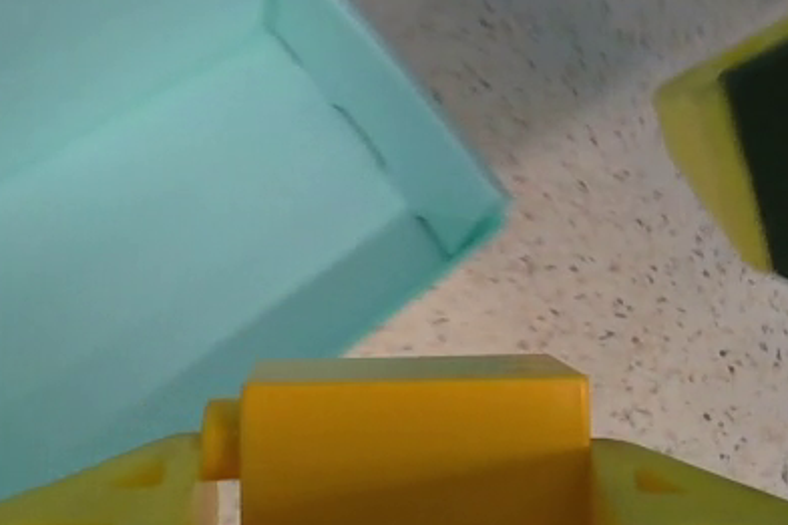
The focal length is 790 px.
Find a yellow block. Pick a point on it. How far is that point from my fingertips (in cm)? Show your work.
Where the fingertips would meet: at (398, 483), depth ≈ 9.3 cm
Yellow block: at (417, 489), depth ≈ 8.3 cm
Ahead = object depth − fingertip depth = 8.3 − 9.3 = -1.0 cm
Right of the fingertips ≈ 0.2 cm
Down from the fingertips ≈ -0.3 cm
Straight-line distance = √(ahead² + right² + down²) = √((-1.0)² + 0.2² + (-0.3)²) = 1.1 cm
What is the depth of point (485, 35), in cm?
27.4
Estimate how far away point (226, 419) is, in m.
0.088
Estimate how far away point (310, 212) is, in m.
0.239
